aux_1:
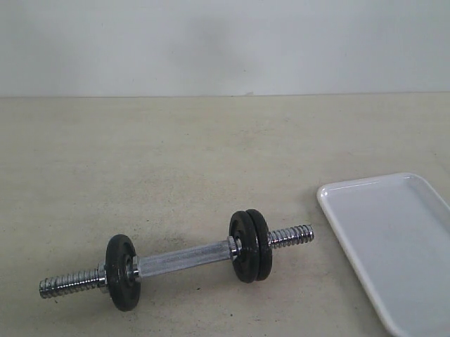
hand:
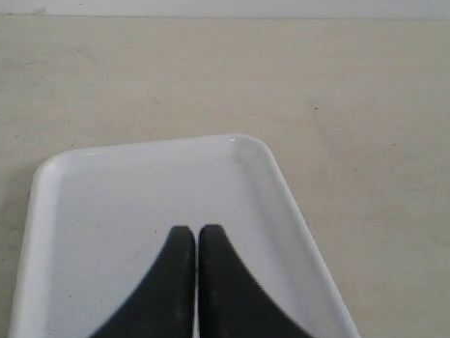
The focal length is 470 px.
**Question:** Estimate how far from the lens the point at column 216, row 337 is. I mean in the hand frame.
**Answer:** 2.9 in or so.

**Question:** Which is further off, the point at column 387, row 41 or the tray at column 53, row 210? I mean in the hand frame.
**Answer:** The point at column 387, row 41 sits farther back.

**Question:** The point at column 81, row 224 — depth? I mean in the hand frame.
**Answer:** Estimated at 13.7 in.

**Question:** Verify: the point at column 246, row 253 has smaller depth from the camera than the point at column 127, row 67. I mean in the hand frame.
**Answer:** yes

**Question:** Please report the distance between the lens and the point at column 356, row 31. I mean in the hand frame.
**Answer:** Around 24.5 in.

